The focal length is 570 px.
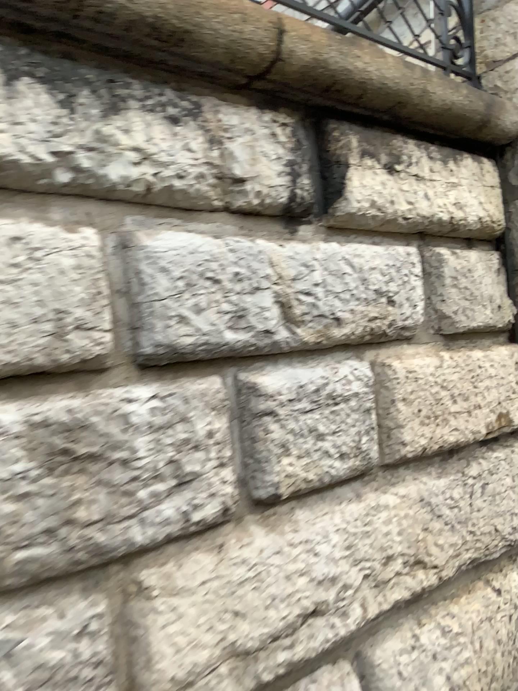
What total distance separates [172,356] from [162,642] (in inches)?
28.0

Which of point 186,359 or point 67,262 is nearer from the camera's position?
point 67,262

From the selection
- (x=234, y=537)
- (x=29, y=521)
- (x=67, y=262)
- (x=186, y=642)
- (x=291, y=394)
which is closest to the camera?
(x=29, y=521)

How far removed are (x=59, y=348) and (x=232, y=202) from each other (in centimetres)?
71

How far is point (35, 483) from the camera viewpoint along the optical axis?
48.5 inches

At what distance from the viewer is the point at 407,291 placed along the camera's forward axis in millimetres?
2164

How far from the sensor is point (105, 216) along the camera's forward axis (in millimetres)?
1494

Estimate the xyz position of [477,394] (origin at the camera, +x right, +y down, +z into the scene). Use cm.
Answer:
(89, 23, 233)

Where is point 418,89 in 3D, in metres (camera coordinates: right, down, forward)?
(0.60, -0.93, 2.13)

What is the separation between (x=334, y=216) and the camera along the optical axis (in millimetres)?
1984

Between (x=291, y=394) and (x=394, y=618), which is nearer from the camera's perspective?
(x=291, y=394)

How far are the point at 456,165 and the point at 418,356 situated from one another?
89 centimetres

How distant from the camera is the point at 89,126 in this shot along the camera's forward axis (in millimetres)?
1411

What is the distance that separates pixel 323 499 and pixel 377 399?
0.42 metres

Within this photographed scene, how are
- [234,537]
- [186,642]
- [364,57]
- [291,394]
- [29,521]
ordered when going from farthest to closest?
[364,57]
[291,394]
[234,537]
[186,642]
[29,521]

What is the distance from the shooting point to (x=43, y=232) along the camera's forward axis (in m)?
1.31

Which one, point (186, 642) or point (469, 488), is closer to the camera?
point (186, 642)

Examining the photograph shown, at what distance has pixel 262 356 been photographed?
1782mm

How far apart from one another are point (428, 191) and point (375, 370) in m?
0.80

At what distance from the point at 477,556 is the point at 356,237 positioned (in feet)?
4.41

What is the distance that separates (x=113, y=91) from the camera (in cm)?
146

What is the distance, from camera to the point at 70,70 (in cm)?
138

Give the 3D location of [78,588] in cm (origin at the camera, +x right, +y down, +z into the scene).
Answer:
(-42, 58, 132)
